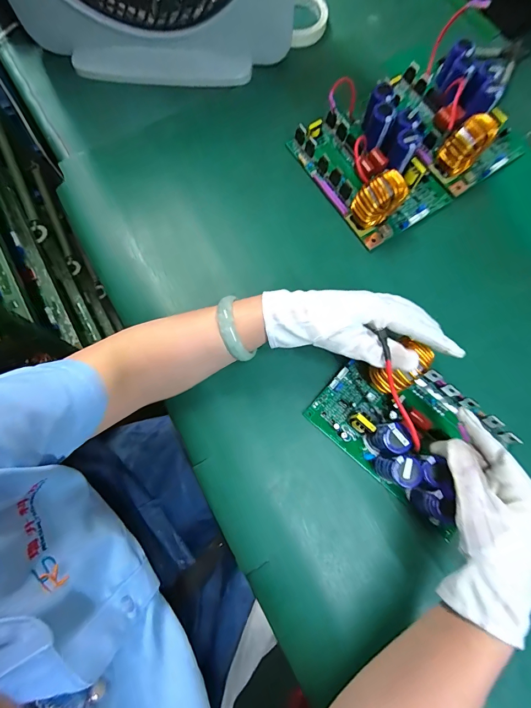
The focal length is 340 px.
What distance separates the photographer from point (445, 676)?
0.865 feet

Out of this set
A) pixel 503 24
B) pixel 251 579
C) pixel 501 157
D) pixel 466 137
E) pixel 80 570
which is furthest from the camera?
pixel 503 24

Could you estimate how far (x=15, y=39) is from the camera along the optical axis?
0.51m

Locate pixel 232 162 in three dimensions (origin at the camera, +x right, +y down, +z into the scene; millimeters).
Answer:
(-48, -279, 497)

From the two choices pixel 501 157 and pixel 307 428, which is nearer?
pixel 307 428

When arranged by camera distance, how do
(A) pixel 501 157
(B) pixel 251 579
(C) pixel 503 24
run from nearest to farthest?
1. (B) pixel 251 579
2. (A) pixel 501 157
3. (C) pixel 503 24

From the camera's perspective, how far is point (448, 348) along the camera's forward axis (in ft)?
1.02

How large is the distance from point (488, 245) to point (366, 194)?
187mm

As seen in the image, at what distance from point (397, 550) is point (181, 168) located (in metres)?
0.56

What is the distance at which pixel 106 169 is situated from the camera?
1.575 ft

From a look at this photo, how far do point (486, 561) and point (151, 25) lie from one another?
2.347ft

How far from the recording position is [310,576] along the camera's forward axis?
35.2 cm

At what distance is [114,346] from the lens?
34.1 cm

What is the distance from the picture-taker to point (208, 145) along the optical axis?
49.4cm

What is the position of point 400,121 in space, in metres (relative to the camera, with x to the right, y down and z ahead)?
(0.170, -0.292, 0.431)

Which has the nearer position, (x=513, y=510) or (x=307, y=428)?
(x=513, y=510)

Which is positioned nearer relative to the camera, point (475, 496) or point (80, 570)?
point (80, 570)

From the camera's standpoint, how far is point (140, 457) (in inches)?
18.76

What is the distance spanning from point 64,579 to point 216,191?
48.2 cm

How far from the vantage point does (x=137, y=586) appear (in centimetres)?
30.6

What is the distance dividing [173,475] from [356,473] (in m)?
0.23

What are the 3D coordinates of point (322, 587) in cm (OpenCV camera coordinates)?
(5.9, 24.0, 35.1)

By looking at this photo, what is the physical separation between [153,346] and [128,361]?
0.094 ft
